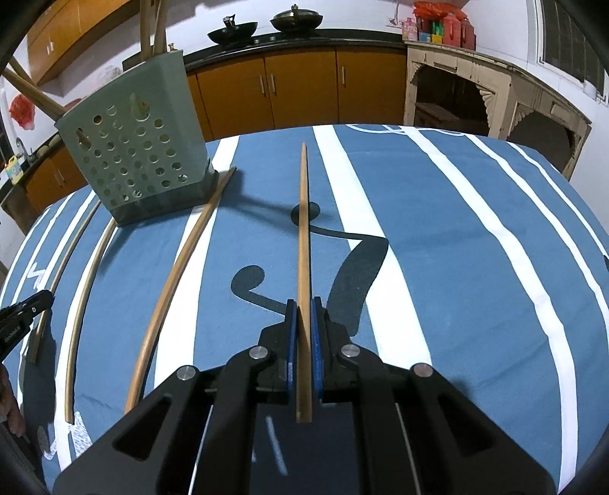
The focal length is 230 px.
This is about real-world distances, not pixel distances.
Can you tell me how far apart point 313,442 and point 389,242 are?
0.436 ft

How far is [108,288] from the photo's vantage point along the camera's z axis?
0.147 meters

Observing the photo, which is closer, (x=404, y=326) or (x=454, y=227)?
(x=404, y=326)

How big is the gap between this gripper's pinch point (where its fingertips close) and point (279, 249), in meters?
0.050

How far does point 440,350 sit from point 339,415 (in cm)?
6.4

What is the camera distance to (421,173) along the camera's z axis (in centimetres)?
21.3

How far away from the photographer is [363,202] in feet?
0.611

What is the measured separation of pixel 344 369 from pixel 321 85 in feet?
4.393

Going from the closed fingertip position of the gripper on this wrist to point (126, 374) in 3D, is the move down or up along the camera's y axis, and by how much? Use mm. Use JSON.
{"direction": "down", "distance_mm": 46}

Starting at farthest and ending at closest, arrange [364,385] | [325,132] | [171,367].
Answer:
[325,132] → [171,367] → [364,385]

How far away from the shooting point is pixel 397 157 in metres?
0.234

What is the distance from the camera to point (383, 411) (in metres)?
0.047

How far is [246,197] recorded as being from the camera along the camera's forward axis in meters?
0.203

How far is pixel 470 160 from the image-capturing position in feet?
0.774

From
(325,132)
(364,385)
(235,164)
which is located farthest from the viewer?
(325,132)

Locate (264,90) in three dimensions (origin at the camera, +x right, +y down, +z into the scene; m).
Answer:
(-0.214, -0.837, 1.046)

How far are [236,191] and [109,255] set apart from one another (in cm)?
14.8

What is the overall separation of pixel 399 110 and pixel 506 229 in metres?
1.345

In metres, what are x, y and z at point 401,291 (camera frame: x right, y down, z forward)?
(0.059, 0.027, 0.132)

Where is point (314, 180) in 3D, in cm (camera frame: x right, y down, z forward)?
(1.0, -6.2, 21.2)

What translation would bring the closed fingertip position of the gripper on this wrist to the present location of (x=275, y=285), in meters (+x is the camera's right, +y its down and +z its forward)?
(-0.018, -0.013, 0.013)

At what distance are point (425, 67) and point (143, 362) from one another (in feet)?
4.789

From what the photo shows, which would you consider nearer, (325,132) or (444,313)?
(444,313)

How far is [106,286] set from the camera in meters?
0.149

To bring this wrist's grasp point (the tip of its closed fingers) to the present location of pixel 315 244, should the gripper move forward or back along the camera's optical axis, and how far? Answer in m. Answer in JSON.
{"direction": "forward", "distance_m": 0.032}

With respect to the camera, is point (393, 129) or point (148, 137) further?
point (393, 129)

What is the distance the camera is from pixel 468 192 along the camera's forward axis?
0.627ft
